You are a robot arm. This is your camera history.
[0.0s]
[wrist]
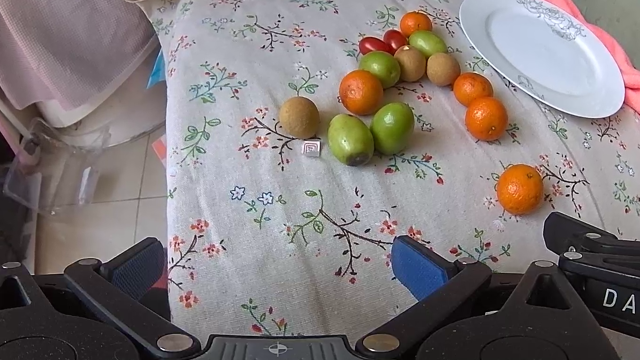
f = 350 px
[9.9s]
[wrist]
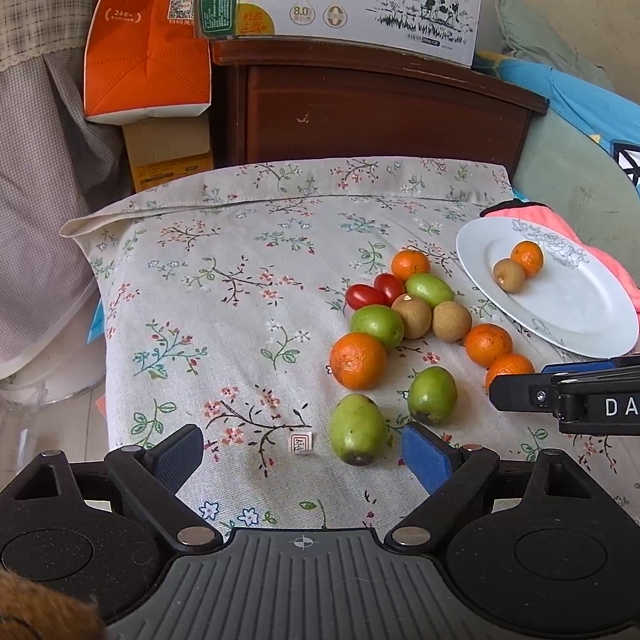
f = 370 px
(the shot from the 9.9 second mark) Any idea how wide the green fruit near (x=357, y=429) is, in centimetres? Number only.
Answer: 2.8
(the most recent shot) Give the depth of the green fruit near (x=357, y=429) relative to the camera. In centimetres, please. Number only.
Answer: 16.4
